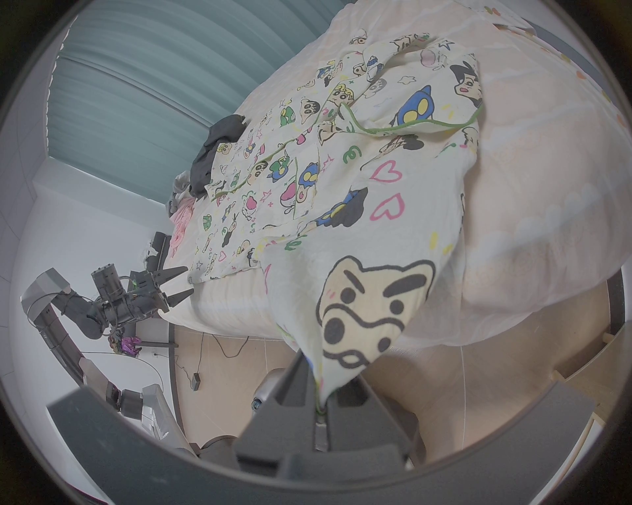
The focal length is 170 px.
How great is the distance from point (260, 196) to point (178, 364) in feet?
8.95

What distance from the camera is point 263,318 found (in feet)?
0.65

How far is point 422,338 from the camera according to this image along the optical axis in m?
0.12

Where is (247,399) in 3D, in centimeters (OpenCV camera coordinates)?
(-39.8, 85.1, 75.4)

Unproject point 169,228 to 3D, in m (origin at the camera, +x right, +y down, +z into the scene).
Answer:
(-2.170, -0.366, 2.029)

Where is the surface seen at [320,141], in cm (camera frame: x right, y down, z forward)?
(0.6, -12.6, 17.3)

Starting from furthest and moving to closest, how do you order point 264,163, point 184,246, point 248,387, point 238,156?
point 248,387 → point 184,246 → point 238,156 → point 264,163

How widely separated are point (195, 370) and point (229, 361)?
0.82m

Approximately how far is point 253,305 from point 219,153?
0.52m

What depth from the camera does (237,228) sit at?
0.857 ft

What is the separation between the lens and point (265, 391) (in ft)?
1.22

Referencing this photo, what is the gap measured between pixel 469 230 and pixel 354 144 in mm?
123

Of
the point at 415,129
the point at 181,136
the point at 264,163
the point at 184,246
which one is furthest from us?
the point at 181,136

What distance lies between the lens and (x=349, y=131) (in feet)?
0.48

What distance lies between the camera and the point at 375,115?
14.9 centimetres

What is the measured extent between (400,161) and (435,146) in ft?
0.10

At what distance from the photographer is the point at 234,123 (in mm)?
469

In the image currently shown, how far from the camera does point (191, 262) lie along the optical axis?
43.8cm

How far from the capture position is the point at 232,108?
1167 millimetres

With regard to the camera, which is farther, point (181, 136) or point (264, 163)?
point (181, 136)

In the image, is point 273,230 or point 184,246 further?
point 184,246

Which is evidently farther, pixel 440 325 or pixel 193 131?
pixel 193 131

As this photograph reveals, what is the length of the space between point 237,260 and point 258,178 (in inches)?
5.43
